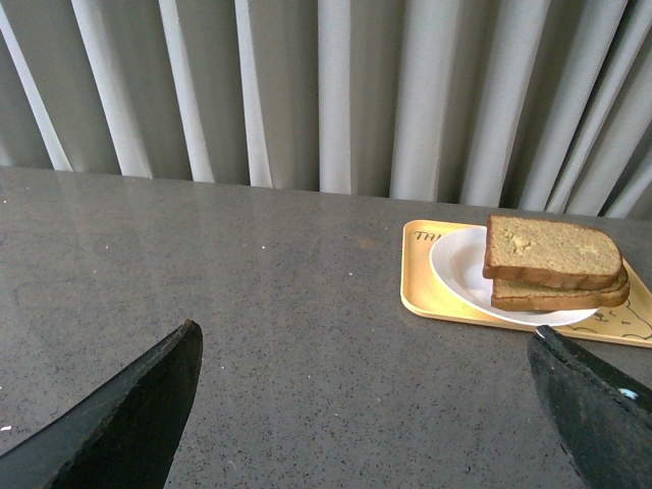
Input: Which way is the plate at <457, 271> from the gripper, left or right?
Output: right
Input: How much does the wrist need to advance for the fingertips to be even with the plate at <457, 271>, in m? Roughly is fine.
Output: 0.36
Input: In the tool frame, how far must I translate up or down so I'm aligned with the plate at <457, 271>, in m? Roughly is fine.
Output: down by 0.21
